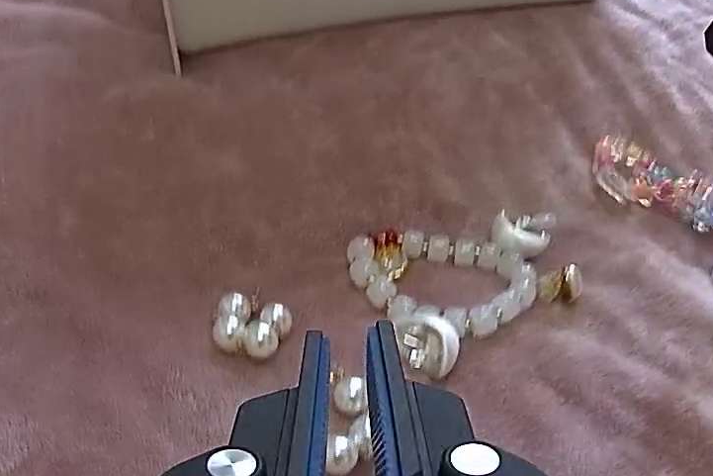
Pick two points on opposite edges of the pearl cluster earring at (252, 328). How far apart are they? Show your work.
True span ≈ 2.6 cm
Endpoints: (214, 318), (285, 337)
Apparent span = √((285 − 214)² + (337 − 318)²) = 73 px
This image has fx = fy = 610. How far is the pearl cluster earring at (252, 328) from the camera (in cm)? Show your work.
Distance = focal length × true span ÷ apparent span = 610 × 2.6 ÷ 73 = 21.7 cm
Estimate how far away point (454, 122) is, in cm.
28.3
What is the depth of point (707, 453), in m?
0.161
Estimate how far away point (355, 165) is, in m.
0.263
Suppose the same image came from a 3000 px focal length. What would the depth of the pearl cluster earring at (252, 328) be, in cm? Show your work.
Distance = focal length × true span ÷ apparent span = 3000 × 2.6 ÷ 73 = 106.8 cm
